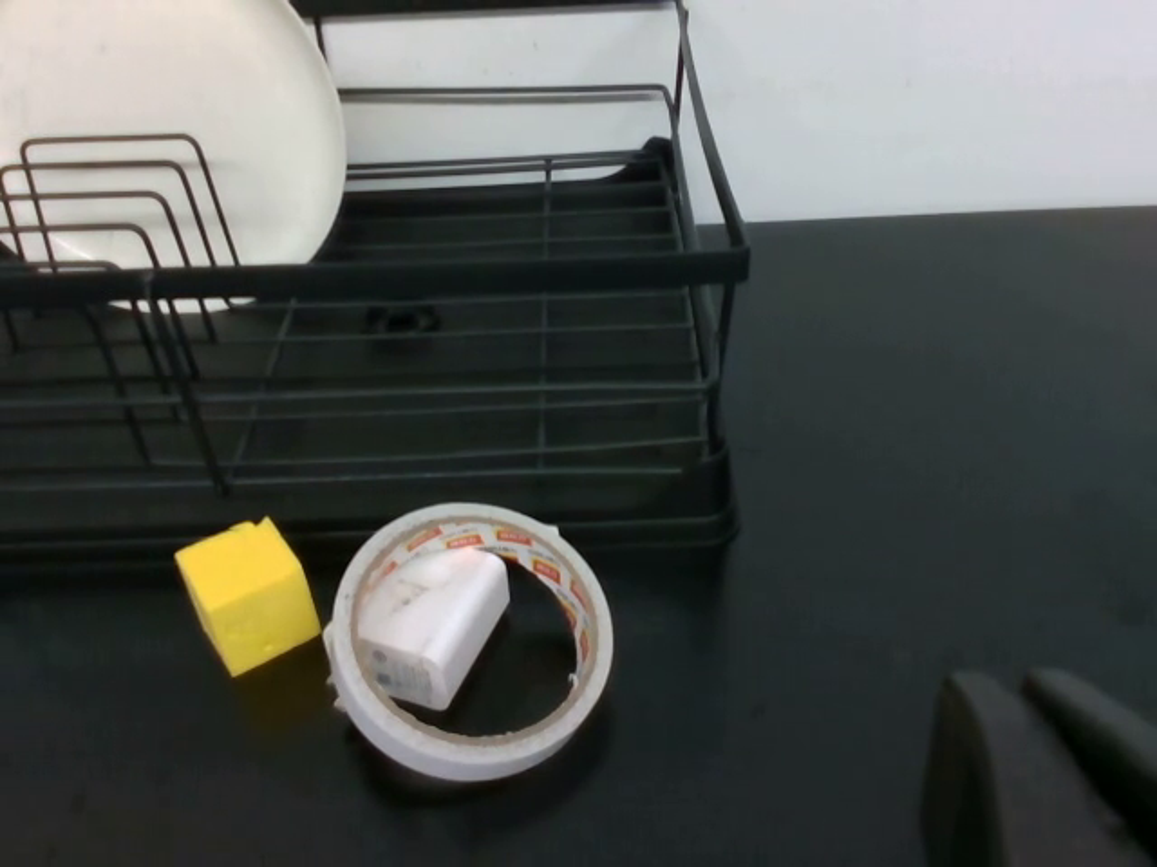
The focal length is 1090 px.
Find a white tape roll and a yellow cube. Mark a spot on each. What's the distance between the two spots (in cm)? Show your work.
White tape roll: at (440, 754), depth ≈ 33.4 cm
Yellow cube: at (243, 577), depth ≈ 38.6 cm
Difference in the image plane ≈ 8.9 cm
Depth difference = 38.6 − 33.4 = 5.2 cm
Straight-line distance = √(difference in the image plane² + depth difference²) = √(8.9² + 5.2²) = 10.3 cm
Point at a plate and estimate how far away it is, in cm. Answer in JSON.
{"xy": [230, 73], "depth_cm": 50.6}
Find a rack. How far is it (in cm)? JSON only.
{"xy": [508, 342], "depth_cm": 54.1}
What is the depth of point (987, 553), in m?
0.43
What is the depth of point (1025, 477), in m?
0.47
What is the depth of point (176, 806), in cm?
35.2
